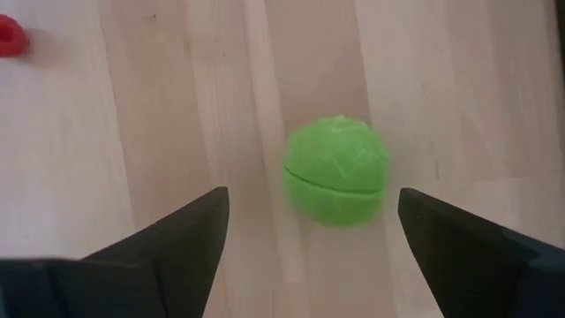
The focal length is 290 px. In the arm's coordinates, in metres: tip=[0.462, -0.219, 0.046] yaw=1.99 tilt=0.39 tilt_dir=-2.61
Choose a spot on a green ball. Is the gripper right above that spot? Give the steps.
Green ball: at (336, 158)
Where the gripper would land: (307, 198)
Offset right in the image ~ 0.012 m
Offset up in the image ~ 0.018 m
Image right, in the arm's axes = (cos(yaw), sin(yaw)) = (cos(1.99), sin(1.99)) = (-0.407, 0.913)
Image up, in the arm's axes = (-sin(yaw), cos(yaw)) = (-0.913, -0.407)
Move = offset right * image right + offset up * image up = 0.012 * (-0.407, 0.913) + 0.018 * (-0.913, -0.407) = (-0.021, 0.004) m
Goal = tip + move = (0.462, -0.219) + (-0.021, 0.004) = (0.441, -0.215) m
Distance to move = sqrt((-0.021)**2 + 0.004**2) = 0.021 m
Lined up (within 0.02 m)? 0.021 >= 0.02, so no
